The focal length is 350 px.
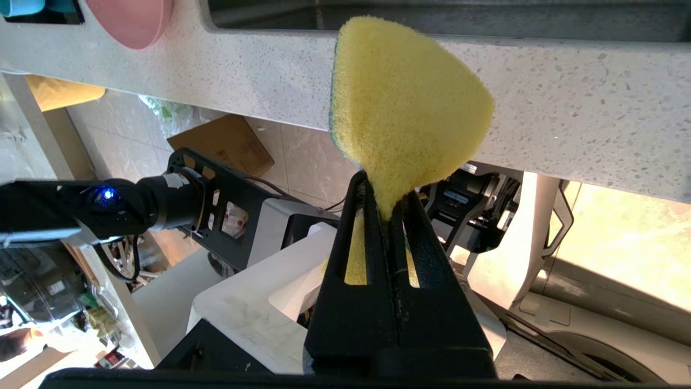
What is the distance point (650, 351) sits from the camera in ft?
3.414

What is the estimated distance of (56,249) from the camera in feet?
4.136

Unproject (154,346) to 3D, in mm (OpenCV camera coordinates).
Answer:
(-777, 604, 1398)

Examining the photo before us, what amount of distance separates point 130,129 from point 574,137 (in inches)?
104.91

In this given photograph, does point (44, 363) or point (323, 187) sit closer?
point (323, 187)

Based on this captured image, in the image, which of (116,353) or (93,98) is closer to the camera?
(116,353)

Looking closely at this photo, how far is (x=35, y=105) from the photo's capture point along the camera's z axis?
0.932 m

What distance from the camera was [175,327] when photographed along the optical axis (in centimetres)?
162.0

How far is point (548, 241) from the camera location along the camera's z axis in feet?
3.288

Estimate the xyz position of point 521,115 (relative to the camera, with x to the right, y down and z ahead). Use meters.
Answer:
(0.138, -0.065, 0.274)

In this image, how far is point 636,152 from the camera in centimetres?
24.3

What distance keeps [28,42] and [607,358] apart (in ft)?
5.139

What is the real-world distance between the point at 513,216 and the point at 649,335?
604 millimetres

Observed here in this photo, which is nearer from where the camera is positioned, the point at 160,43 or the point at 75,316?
the point at 160,43

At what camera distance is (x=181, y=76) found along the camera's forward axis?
48.0cm

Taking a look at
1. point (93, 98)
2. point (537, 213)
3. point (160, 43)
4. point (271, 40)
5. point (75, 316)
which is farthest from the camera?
point (93, 98)

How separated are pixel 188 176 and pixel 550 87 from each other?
0.519 meters

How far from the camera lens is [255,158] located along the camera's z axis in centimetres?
170.7

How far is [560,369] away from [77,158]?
3577 millimetres

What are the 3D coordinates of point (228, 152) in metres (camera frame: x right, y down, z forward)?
(-0.549, -0.204, 1.605)

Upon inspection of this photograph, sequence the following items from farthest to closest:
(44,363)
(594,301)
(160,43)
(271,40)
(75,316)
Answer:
(44,363) > (75,316) > (594,301) > (160,43) > (271,40)

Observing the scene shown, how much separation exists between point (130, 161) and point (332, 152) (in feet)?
5.906

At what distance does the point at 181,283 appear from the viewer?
1877 mm
